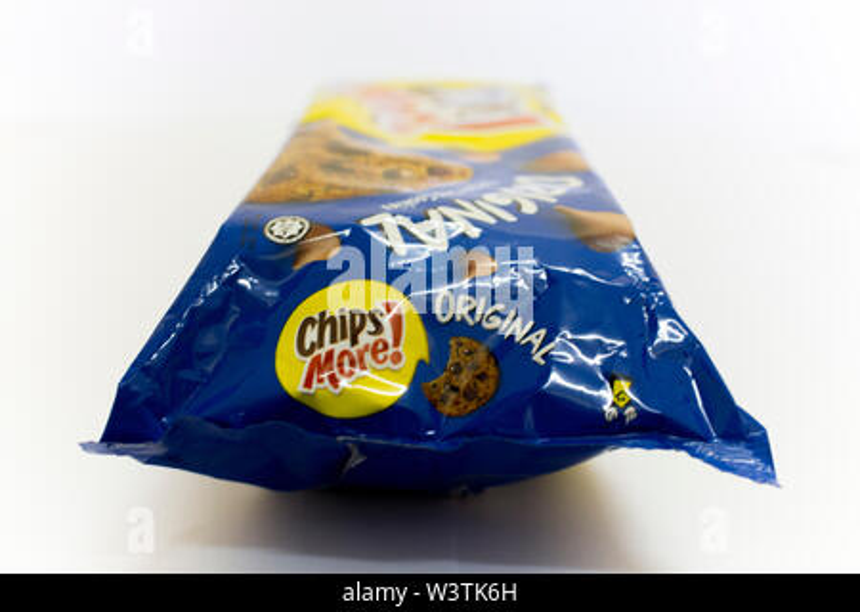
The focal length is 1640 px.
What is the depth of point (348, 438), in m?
0.261
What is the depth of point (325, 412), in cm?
26.3
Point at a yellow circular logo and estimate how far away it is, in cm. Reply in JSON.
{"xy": [350, 349], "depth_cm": 26.6}
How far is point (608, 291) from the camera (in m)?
0.271
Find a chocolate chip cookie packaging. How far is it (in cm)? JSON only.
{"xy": [423, 312], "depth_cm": 26.9}
